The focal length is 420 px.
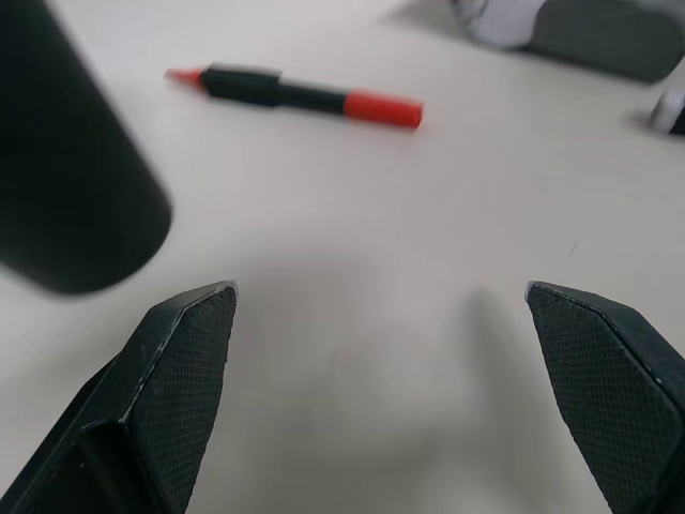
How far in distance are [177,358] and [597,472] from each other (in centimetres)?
7.5

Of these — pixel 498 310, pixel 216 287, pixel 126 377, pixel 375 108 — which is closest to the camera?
pixel 126 377

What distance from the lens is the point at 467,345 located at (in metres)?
0.118

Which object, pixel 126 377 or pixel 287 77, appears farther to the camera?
pixel 287 77

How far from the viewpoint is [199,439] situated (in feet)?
0.247

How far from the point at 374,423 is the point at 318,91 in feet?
0.473

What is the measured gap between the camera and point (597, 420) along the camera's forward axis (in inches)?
2.87

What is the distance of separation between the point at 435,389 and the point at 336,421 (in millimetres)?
27

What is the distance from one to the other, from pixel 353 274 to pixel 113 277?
9.1cm

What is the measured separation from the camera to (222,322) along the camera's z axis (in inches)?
3.60

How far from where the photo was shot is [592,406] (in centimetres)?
7.5

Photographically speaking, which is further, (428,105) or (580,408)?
(428,105)

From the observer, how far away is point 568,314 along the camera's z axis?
83 mm

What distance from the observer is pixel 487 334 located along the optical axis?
118 millimetres

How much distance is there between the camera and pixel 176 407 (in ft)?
0.219

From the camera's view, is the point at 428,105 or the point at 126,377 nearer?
the point at 126,377

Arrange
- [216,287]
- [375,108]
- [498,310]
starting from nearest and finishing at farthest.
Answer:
[216,287] → [498,310] → [375,108]

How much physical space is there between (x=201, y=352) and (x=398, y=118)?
13.4 centimetres

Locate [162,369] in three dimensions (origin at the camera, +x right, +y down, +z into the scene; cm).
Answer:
(-2.8, 1.7, 6.4)

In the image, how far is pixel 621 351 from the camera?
67 millimetres

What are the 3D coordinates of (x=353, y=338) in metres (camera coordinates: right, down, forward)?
(0.003, 0.023, 0.123)

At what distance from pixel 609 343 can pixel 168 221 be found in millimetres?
155

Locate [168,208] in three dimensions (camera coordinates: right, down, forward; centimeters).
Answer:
(-7.1, -2.1, 17.1)
